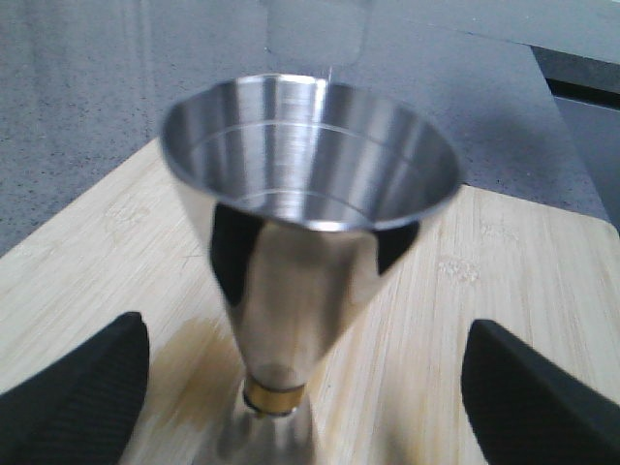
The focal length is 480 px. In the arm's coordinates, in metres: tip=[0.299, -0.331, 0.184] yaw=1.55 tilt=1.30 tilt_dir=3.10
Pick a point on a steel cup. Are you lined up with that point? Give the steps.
Steel cup: pixel (301, 223)
Spot straight below the gripper: (301, 392)
Offset right in the picture ≈ -0.007 m
Offset up in the picture ≈ -0.028 m, after correcting for the viewing angle (in raw pixels, the point is above the landing spot)
Picture right, in the arm's axes = (cos(yaw), sin(yaw)) = (cos(1.55), sin(1.55)) = (0.021, 1.000)
Picture up, in the arm's axes = (-sin(yaw), cos(yaw)) = (-1.000, 0.021)
Move = offset right × picture right + offset up × picture up = -0.007 × (0.021, 1.000) + (-0.028) × (-1.000, 0.021) = (0.028, -0.008) m
Goal = tip + move = (0.299, -0.331) + (0.028, -0.008) = (0.327, -0.339) m
Distance to move = √(0.028² + (-0.008)²) = 0.029 m
Lined up (within 0.02 m)? 0.029 ≥ 0.02, so no
